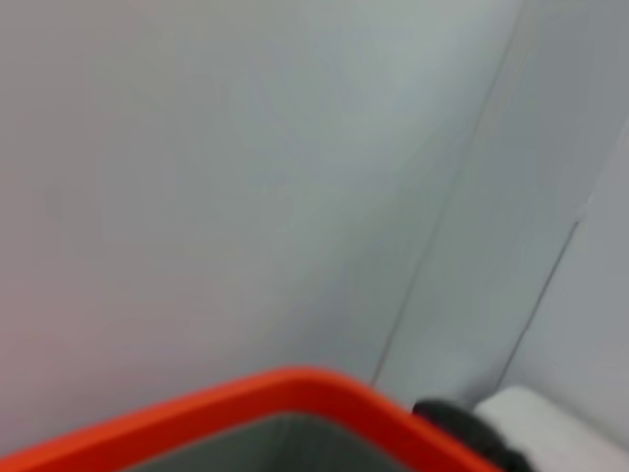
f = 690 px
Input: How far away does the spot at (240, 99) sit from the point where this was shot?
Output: 30.5 centimetres.
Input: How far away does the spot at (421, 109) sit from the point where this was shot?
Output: 42.1 centimetres.
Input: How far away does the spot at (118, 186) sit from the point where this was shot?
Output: 27.9 centimetres.
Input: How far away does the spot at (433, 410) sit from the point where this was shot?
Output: 50.5 centimetres.
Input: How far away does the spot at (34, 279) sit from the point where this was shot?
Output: 27.1 centimetres.
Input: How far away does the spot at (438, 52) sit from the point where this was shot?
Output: 40.6 centimetres.
